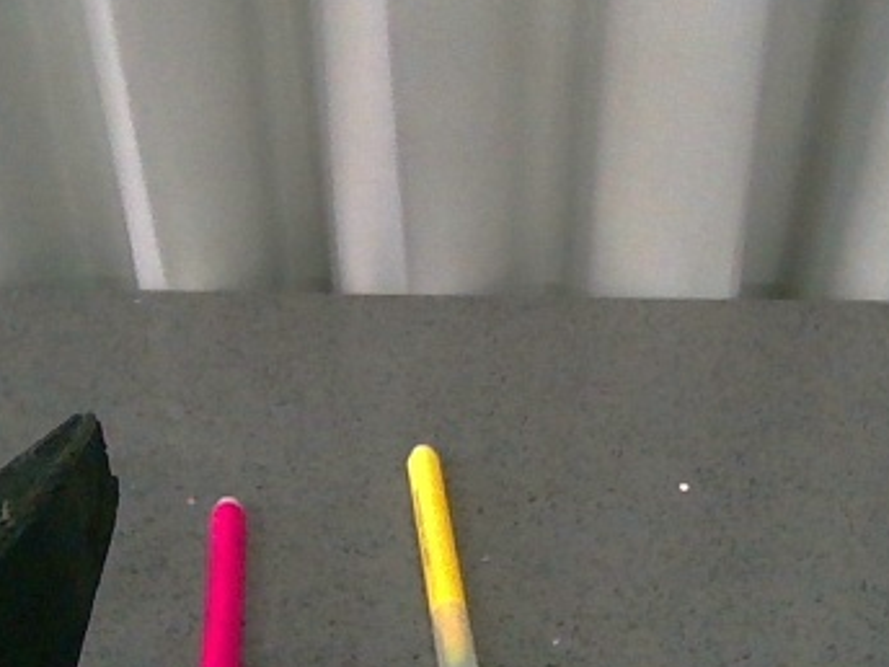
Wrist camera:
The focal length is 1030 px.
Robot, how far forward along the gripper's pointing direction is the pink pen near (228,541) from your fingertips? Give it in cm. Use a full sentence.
Looking down the gripper's axis, the fingertips are behind the pink pen near (228,541) by 25.0 centimeters.
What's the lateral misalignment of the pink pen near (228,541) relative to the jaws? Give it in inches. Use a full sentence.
Seen from the wrist camera, the pink pen near (228,541) is offset from the fingertips by 3.9 inches to the left.
